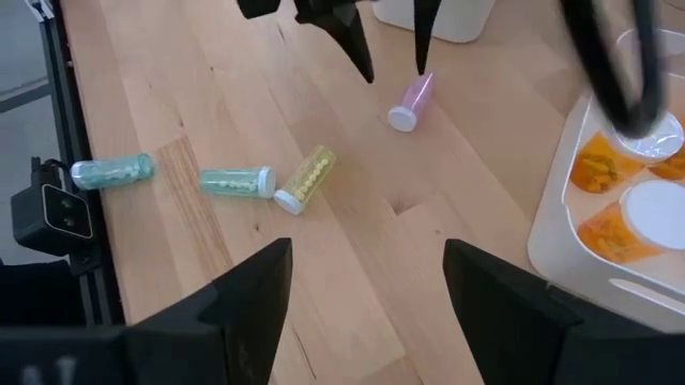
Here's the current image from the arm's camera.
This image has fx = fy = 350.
Operator: If you stood in front of the camera looking at it, would the pale teal bottle at (96, 174) be on your left?
(A) no
(B) yes
Robot: A
Operator: Which direction, right or left in the image, do you nudge the white cap at (653, 202) to move it farther from the pale teal bottle at (96, 174)?
(A) right
(B) left
Robot: A
Operator: Listing them left to right as the camera sees them, which should I name first, the white cap at (653, 202) or the small purple plastic white-capped bottle at (402, 116)?
(A) the small purple plastic white-capped bottle
(B) the white cap
Robot: A
Operator: If a portrait-mode effect kept the foreground crisp and blurred the background, which of the small purple plastic white-capped bottle at (402, 116) or the white cap at (653, 202) would end up sharper?
(A) the white cap
(B) the small purple plastic white-capped bottle
Robot: A
Operator: First claim: the small purple plastic white-capped bottle at (402, 116) is not nearer the camera than the white cap at (653, 202). Second claim: the white cap at (653, 202) is not nearer the camera than the small purple plastic white-capped bottle at (402, 116). Which is accurate, the second claim or the first claim?
(A) the first claim
(B) the second claim
Robot: A
